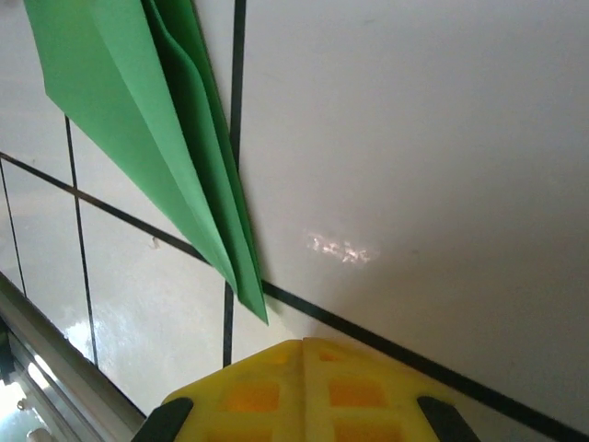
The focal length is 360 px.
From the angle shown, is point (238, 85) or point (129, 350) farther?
point (129, 350)

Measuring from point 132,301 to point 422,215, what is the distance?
12.9 cm

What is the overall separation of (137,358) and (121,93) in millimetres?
114

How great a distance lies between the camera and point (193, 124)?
0.101 m

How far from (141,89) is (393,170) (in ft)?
0.274

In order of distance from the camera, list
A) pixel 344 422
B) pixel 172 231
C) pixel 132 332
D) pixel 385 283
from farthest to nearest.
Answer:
pixel 132 332 > pixel 172 231 > pixel 385 283 > pixel 344 422

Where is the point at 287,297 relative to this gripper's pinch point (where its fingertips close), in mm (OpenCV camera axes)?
(-4, -15, 4)

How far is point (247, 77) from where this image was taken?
89 mm

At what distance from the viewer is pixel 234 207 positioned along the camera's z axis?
97 mm

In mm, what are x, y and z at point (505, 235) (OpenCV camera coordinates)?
(36, 2, 62)

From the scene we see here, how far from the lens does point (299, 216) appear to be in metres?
0.088

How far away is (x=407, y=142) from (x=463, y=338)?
0.040 metres

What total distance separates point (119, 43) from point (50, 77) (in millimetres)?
61

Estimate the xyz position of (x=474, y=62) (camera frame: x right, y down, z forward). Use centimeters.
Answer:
(3.0, -2.7, 5.9)

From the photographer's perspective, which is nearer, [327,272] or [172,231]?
[327,272]

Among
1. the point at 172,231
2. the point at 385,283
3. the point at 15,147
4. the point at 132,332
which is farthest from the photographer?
the point at 15,147

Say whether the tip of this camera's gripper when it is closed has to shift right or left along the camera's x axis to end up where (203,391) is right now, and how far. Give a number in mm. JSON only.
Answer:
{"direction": "left", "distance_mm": 19}

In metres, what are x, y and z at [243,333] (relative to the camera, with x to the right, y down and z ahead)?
(-0.016, 0.034, 0.112)

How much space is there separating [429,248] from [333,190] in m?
0.024

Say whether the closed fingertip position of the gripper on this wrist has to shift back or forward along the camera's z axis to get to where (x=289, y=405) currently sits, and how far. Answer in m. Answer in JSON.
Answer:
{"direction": "back", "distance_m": 0.031}

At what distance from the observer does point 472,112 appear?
6.1cm

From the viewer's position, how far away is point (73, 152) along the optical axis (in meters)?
0.155

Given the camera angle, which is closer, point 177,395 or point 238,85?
point 177,395

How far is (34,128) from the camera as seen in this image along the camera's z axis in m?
0.176

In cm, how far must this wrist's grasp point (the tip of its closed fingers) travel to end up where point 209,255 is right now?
4.1

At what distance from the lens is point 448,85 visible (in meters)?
0.062

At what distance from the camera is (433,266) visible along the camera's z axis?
71 mm
